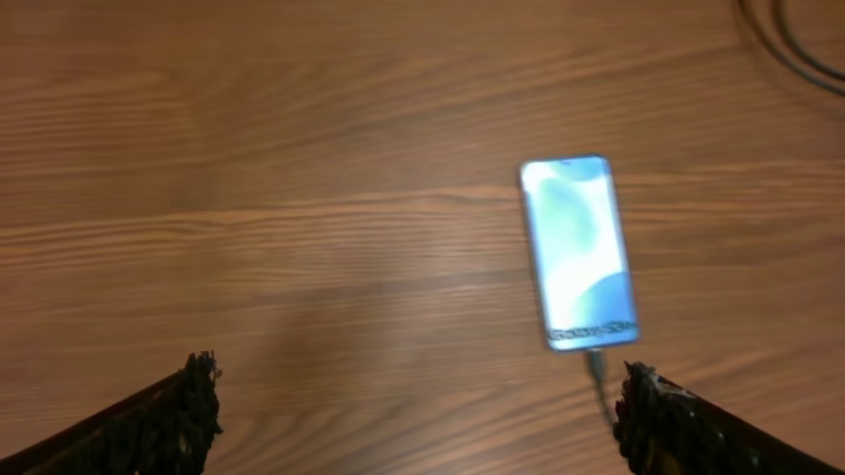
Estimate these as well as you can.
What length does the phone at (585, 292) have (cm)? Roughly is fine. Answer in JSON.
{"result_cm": 16}
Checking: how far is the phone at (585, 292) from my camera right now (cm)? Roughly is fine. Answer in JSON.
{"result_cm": 35}
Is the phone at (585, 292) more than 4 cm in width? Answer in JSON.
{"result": true}
